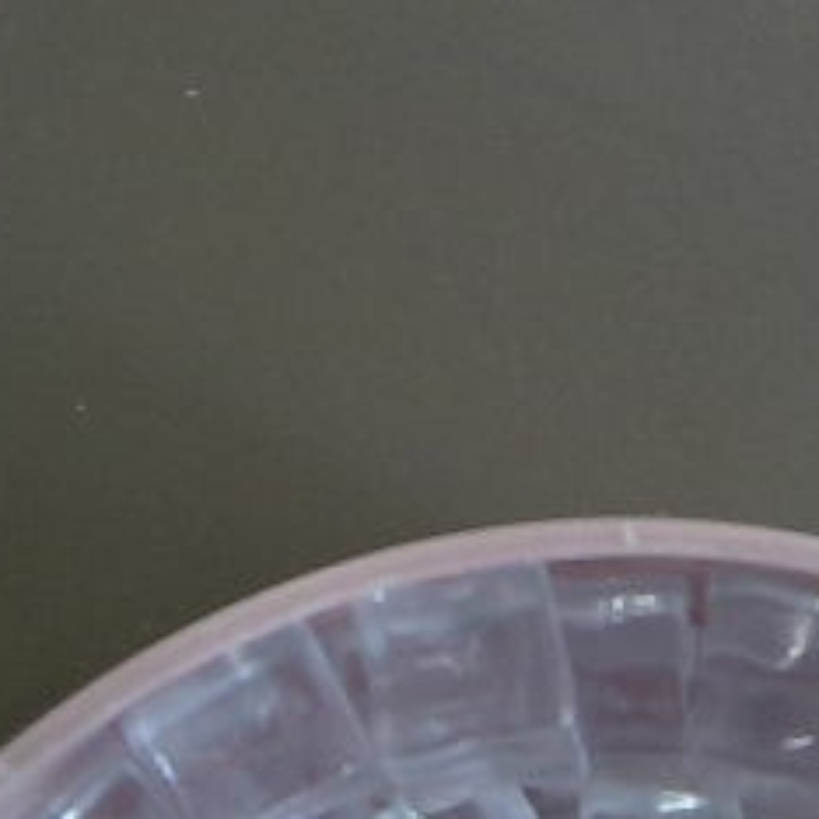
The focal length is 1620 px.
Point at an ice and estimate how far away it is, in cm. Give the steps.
Location: (253, 743)
Endpoints: (171, 793), (340, 694)
Apparent size = √((340 − 171)² + (793 − 694)²) = 196 px
Actual size ≈ 2.3 cm
Depth = focal length × actual size ÷ apparent size = 1620 × 2.3 ÷ 196 = 19.0 cm
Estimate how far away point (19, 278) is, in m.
0.261
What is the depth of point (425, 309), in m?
0.265
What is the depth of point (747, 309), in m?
0.268
